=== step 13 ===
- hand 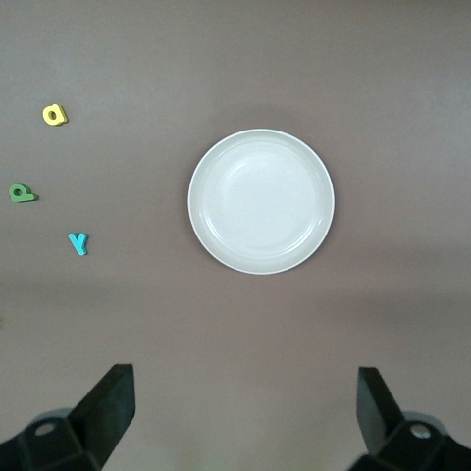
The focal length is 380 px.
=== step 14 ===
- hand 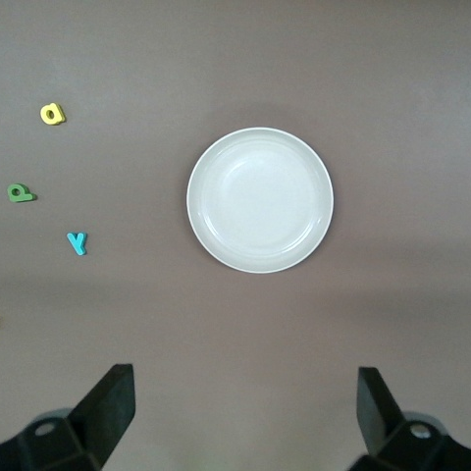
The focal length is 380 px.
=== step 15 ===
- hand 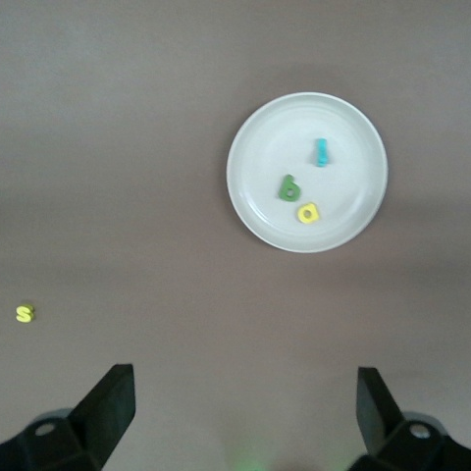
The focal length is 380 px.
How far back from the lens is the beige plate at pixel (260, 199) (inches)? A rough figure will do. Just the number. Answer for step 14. 21
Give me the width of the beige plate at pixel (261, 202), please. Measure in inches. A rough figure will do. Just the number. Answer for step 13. 8
